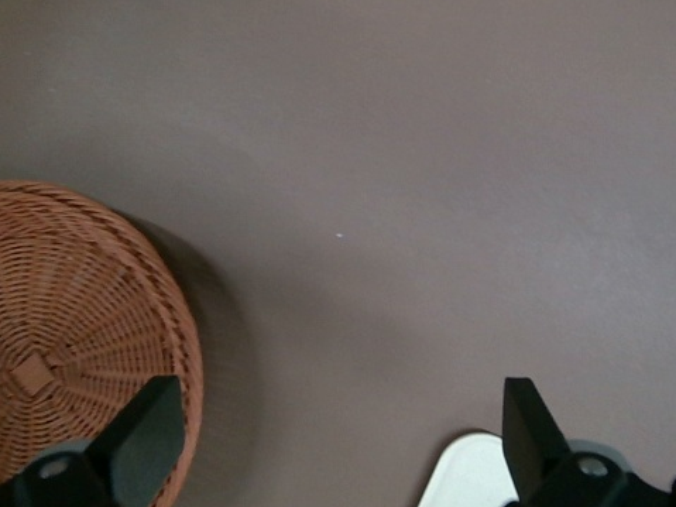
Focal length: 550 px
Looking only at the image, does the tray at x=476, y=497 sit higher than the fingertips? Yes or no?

no

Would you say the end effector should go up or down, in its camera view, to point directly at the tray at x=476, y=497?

down

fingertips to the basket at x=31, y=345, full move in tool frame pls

10.4 inches to the left, 3.7 inches down, 9.8 inches forward

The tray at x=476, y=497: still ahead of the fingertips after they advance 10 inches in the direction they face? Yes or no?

no

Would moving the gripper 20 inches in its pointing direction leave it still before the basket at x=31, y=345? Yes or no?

no

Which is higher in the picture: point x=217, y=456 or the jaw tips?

the jaw tips

